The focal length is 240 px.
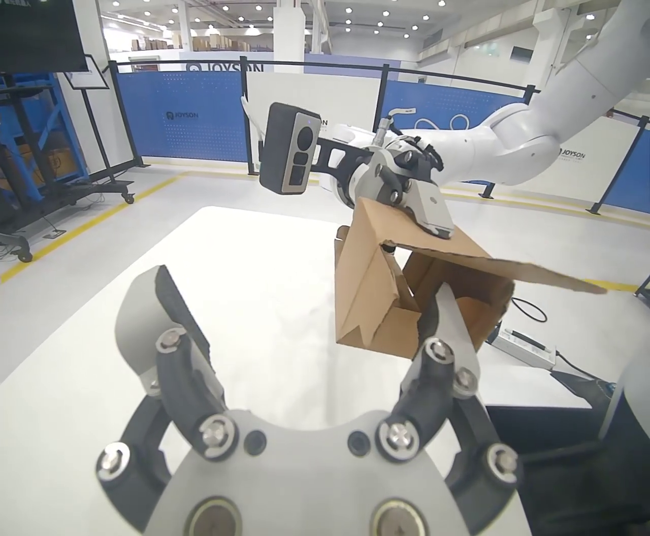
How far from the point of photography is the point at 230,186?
269.4 cm

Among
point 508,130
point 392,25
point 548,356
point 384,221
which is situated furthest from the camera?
point 392,25

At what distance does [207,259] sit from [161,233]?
1.571m

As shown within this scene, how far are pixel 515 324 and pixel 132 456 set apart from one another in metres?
1.676

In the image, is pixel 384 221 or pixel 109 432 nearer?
pixel 384 221

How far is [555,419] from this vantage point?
0.526 metres

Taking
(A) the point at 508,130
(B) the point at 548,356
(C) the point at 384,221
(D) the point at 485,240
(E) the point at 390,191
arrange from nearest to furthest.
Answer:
(C) the point at 384,221, (E) the point at 390,191, (A) the point at 508,130, (B) the point at 548,356, (D) the point at 485,240

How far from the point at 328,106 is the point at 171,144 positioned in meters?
1.968

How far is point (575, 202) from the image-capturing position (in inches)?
112.30

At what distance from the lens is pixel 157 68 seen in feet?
8.556

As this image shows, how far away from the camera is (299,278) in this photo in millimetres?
479

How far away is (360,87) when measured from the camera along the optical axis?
2.374 metres

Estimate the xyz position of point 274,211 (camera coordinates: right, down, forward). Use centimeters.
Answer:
(-32.3, -55.0, 220.6)

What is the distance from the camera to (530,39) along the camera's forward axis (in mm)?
3545

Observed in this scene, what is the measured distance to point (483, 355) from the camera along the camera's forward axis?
108.6 cm

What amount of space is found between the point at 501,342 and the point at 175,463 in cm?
135.1

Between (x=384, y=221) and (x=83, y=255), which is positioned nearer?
(x=384, y=221)

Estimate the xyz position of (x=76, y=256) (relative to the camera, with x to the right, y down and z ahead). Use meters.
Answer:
(-1.503, -0.103, 1.479)

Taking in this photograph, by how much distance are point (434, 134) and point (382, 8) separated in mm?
6701

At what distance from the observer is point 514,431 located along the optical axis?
1.759ft

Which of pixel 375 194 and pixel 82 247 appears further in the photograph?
pixel 82 247

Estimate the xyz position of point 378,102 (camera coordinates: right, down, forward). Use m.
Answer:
(0.694, -1.737, 2.415)
